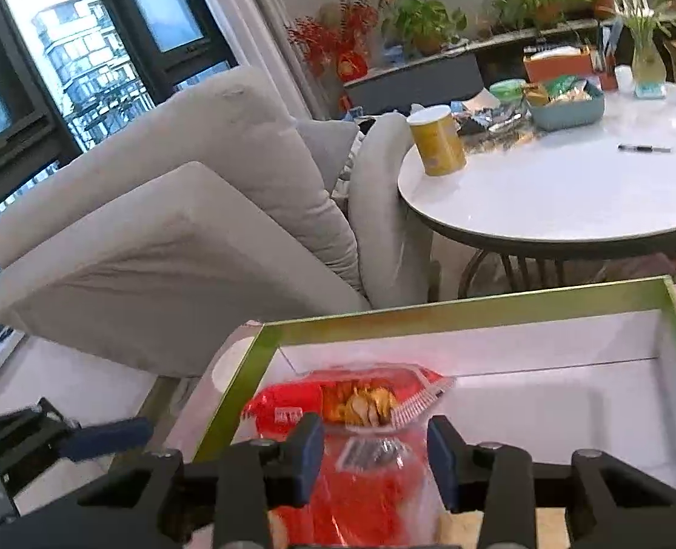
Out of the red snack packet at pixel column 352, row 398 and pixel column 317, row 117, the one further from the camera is pixel column 317, row 117.
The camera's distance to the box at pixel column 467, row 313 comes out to 26.5 centimeters.
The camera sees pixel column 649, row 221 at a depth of 48.0 centimeters.
